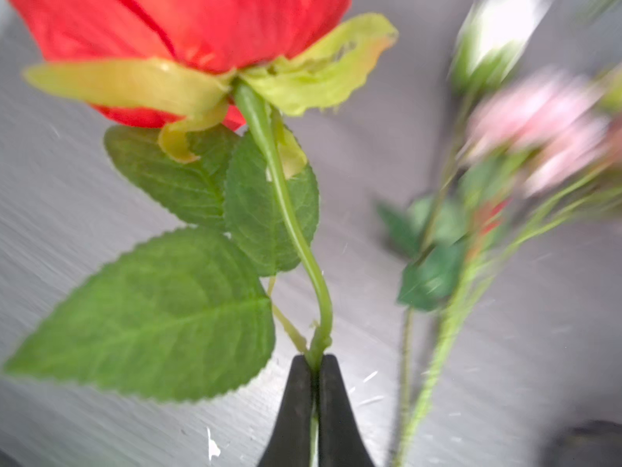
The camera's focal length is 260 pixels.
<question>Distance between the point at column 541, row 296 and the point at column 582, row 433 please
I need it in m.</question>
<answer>0.103 meters.</answer>
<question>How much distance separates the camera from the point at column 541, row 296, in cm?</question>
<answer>21.8 centimeters.</answer>
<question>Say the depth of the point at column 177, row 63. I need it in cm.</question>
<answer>6.3 centimeters.</answer>
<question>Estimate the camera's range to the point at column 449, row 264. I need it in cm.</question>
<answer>20.9 centimeters.</answer>
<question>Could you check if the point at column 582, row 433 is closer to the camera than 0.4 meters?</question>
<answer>Yes.</answer>
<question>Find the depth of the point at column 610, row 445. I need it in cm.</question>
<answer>20.8 centimeters.</answer>
